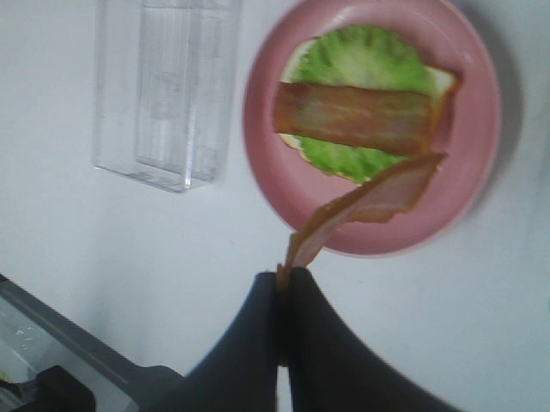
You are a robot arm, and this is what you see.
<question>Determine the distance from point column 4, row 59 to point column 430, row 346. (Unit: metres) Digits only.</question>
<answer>0.671</answer>
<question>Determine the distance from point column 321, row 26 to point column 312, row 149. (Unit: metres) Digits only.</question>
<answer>0.102</answer>
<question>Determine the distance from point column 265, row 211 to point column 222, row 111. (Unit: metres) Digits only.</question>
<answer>0.110</answer>
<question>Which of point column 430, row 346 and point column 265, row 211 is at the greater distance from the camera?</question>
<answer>point column 265, row 211</answer>
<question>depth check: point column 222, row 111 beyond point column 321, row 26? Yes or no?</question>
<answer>Yes.</answer>
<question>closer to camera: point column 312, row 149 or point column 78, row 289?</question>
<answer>point column 312, row 149</answer>
